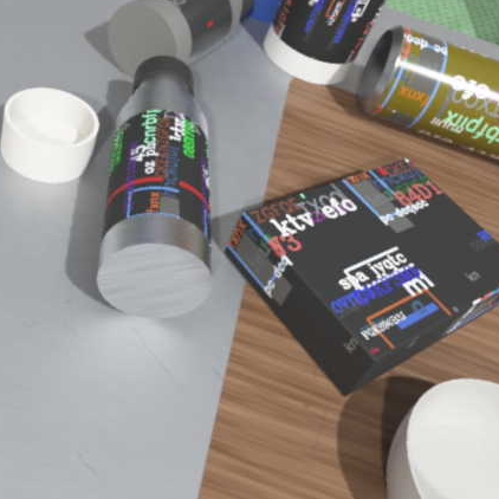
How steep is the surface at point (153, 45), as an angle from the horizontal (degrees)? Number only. 90
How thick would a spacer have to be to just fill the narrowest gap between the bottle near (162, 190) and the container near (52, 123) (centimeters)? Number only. 0.7
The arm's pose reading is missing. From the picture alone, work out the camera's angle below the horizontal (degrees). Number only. 42
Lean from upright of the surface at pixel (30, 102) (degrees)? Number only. 0
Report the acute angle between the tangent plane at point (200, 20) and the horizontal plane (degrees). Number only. 49
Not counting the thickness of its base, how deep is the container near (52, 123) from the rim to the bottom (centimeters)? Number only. 1.5
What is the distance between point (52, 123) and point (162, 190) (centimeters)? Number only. 9.4
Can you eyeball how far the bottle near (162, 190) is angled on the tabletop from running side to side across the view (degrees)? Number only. 86
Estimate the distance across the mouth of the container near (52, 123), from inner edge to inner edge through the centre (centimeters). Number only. 3.8
